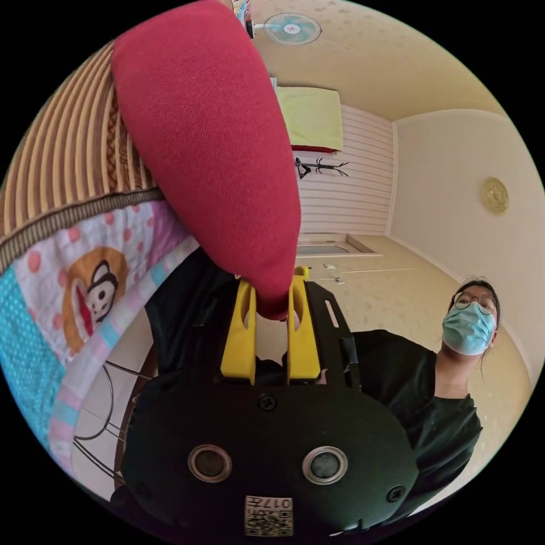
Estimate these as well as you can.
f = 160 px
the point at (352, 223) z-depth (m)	3.16
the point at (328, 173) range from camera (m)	2.56
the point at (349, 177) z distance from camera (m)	2.58
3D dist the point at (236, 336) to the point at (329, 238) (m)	3.61
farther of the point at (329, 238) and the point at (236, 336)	point at (329, 238)
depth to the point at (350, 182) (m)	2.64
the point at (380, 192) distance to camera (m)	2.72
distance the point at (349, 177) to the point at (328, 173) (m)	0.44
